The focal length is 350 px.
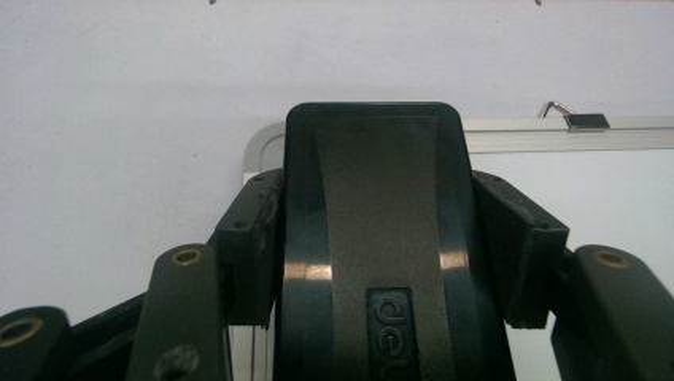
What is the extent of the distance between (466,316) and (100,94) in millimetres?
186

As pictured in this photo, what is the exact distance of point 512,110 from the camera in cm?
17.4

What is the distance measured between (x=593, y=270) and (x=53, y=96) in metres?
0.218

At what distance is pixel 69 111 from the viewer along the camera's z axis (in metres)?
0.161

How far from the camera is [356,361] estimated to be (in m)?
0.066

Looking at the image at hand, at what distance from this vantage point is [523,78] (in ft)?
0.607

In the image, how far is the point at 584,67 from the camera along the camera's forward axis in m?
0.192

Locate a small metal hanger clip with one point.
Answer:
[585,121]

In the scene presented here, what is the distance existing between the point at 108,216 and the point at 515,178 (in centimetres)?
17.0

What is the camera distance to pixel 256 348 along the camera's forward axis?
0.101m

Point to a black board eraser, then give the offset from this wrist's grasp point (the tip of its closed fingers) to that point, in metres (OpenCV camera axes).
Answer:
[374, 238], offset (-0.002, 0.009, -0.035)

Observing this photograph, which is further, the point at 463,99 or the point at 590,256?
the point at 463,99

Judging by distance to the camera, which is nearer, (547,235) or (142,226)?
(547,235)

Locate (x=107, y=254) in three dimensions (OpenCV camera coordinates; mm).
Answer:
(-88, 25, 131)

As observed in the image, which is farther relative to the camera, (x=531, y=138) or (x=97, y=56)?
(x=97, y=56)

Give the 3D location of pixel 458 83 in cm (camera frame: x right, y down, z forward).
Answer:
(6.4, -5.7, 18.1)

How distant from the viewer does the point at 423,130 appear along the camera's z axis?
0.290 feet

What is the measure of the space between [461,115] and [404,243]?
117 mm

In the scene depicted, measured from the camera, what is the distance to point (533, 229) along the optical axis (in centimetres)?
6.5
